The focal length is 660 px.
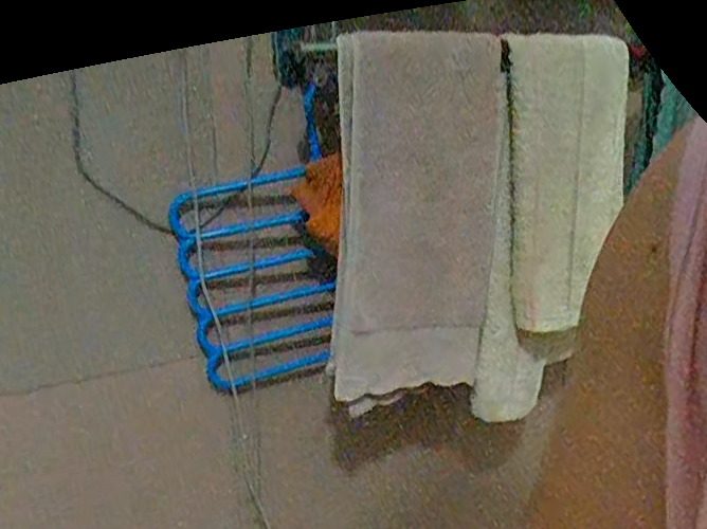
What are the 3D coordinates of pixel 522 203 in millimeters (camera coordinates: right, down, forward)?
(169, -61, 660)

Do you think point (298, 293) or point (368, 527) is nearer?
point (298, 293)

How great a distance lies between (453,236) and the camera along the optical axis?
0.644 meters

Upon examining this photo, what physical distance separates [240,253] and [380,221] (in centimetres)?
15.2

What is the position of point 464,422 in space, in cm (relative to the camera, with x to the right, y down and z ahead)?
(12.2, 17.4, 72.8)

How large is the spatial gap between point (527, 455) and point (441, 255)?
402 millimetres

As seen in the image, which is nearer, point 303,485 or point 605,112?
point 605,112

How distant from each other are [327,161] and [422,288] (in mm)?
155

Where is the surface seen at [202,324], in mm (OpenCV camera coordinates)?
(-152, 60, 665)

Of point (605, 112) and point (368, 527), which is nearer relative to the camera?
point (605, 112)

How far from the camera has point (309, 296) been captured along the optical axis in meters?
0.724

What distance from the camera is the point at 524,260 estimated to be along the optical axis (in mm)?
676

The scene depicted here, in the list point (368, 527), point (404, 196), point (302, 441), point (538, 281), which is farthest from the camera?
point (368, 527)

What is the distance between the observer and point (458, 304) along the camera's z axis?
669mm

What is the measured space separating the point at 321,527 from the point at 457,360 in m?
0.305

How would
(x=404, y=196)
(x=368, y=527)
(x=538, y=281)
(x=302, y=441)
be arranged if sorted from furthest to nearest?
(x=368, y=527) → (x=302, y=441) → (x=538, y=281) → (x=404, y=196)

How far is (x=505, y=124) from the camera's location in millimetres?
636

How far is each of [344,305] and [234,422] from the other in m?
0.212

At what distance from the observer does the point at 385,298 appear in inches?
24.58

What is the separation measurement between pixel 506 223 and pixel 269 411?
0.329 metres

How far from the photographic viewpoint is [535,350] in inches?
29.02

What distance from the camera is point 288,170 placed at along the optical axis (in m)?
0.646

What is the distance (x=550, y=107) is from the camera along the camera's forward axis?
63.7 cm
